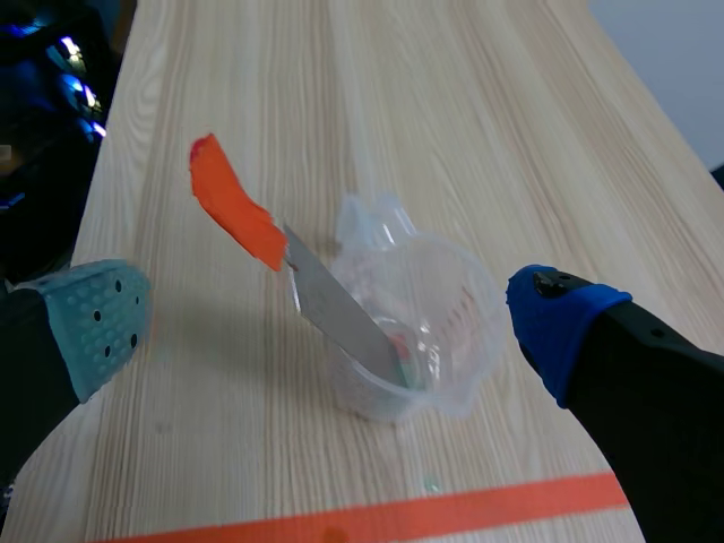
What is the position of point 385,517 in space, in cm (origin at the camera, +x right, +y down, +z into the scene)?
(0.9, 13.6, 24.1)

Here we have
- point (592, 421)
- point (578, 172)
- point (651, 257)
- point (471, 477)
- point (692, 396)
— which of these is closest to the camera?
point (692, 396)

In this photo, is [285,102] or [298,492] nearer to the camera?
[298,492]

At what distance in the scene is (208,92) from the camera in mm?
406

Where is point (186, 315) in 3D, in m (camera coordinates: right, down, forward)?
(-0.119, 0.030, 0.286)

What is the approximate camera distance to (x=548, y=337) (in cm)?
10.0

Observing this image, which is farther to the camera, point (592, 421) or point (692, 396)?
point (592, 421)

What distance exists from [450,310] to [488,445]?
0.306 ft

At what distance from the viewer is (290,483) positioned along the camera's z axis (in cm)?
24.3

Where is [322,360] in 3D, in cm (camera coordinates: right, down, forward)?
(-3.0, 5.9, 28.5)

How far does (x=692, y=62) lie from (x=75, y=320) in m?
0.84

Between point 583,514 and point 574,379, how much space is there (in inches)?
8.78

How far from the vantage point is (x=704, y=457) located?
0.06 metres

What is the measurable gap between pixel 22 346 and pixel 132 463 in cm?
19.5

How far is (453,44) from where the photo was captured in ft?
1.72

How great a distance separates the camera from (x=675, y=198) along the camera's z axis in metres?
0.44

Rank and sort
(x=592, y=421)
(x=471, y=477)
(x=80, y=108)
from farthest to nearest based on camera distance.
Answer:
(x=80, y=108) > (x=471, y=477) > (x=592, y=421)

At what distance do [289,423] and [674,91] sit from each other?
76.2 centimetres

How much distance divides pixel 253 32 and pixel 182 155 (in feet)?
0.65

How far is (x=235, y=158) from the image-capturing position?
0.37 m

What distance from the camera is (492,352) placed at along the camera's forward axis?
1.018 ft

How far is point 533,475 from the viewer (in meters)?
0.27

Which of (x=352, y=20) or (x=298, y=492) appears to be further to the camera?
(x=352, y=20)
